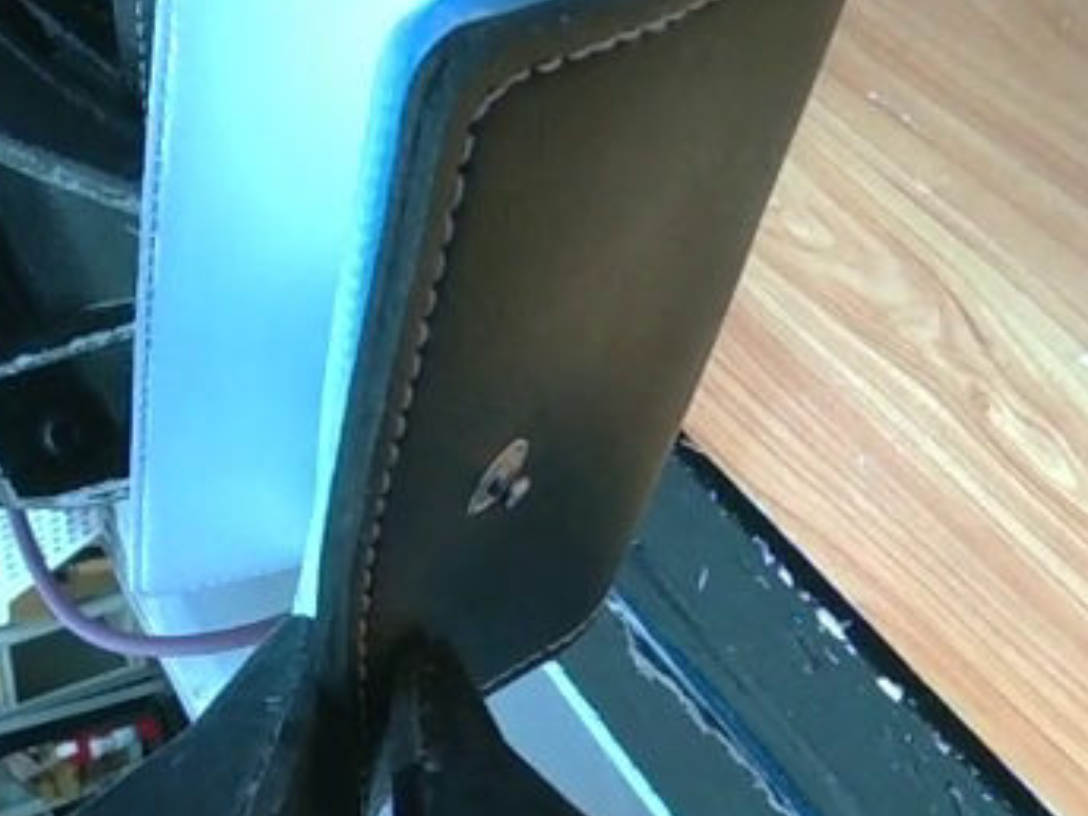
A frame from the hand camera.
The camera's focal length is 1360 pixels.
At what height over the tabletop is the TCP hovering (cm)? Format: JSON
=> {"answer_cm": 18.2}
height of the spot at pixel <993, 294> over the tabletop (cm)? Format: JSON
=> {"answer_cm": 0.0}
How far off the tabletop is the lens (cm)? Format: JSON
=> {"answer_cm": 23.5}
